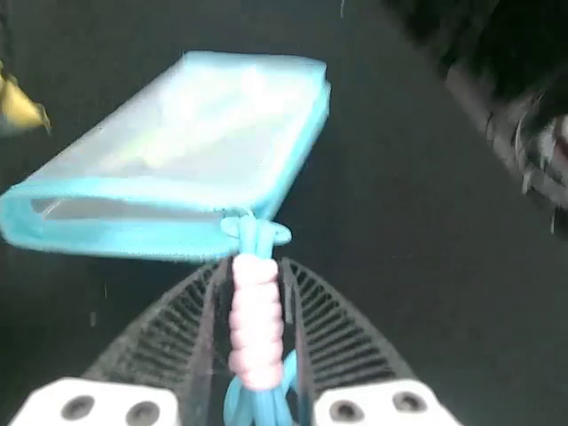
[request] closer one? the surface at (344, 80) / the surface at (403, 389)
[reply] The surface at (403, 389), it seems.
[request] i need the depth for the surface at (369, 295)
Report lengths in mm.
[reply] 350 mm from the camera.
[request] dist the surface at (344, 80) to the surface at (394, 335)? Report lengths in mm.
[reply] I'd say 253 mm.
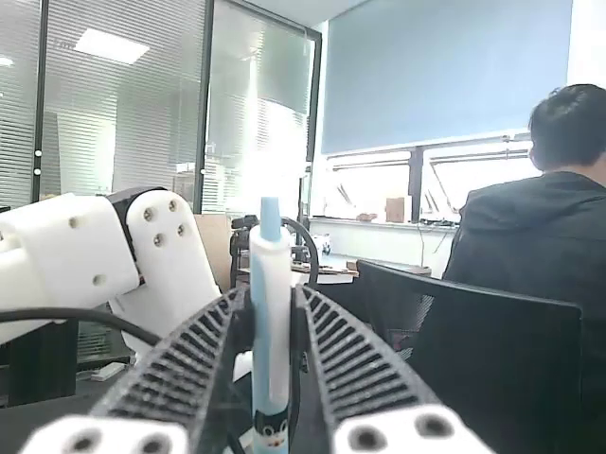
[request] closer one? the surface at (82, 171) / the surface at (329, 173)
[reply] The surface at (82, 171), it seems.
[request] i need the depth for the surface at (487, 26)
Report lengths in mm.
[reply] 2292 mm from the camera.
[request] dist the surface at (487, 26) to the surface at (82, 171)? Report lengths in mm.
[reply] I'd say 2260 mm.
